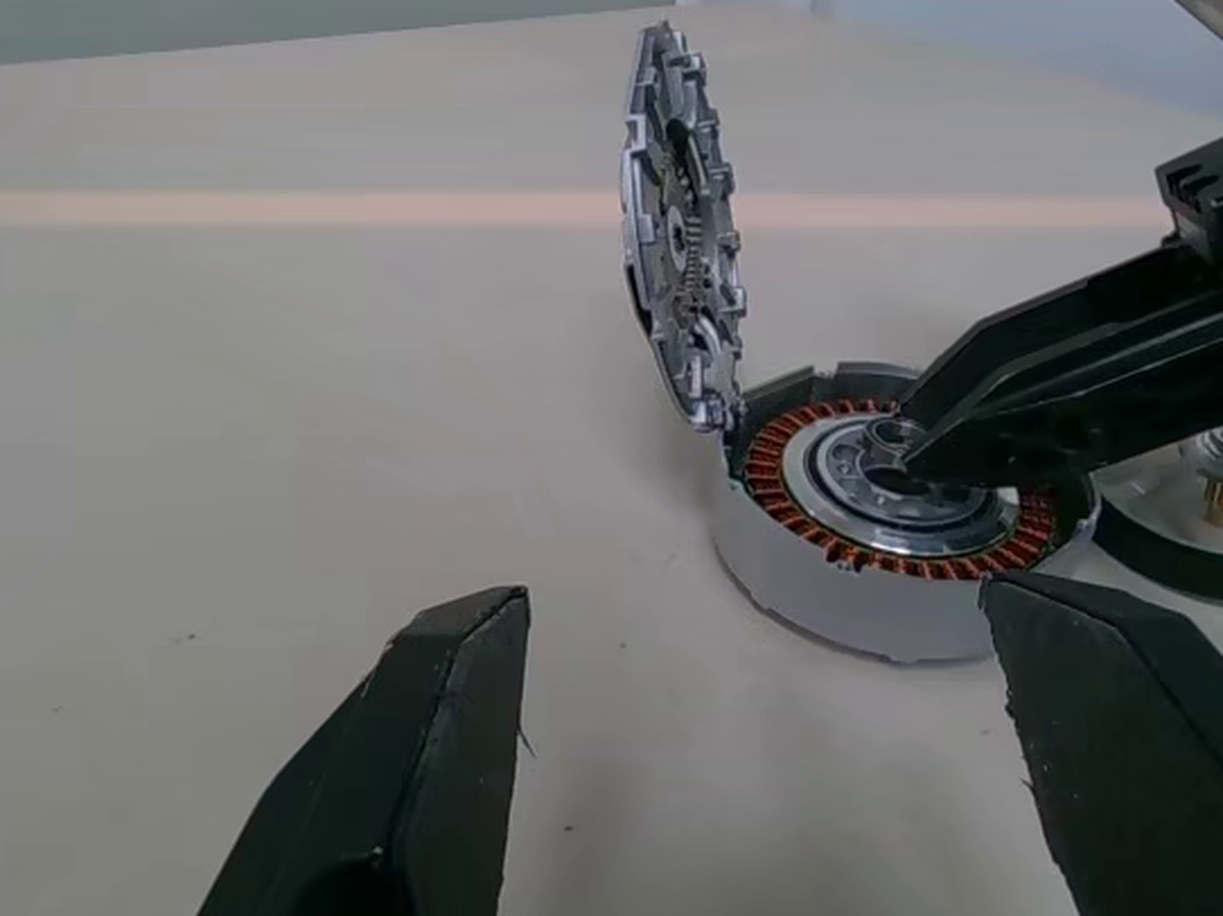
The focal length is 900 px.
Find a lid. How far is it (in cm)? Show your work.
Position in the image: (671, 303)
Endpoints: (659, 26), (700, 430)
Size in pixels = √((700 − 659)² + (430 − 26)²) = 406 px
Physical size ≈ 6.5 cm
Distance from the camera = focal length × physical size ÷ size in pixels = 900 × 6.5 ÷ 406 = 14.4 cm
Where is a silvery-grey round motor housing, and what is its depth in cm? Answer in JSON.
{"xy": [867, 556], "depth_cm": 16.6}
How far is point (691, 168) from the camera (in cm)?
16.7
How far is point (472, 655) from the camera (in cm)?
8.0
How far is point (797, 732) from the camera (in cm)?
16.0
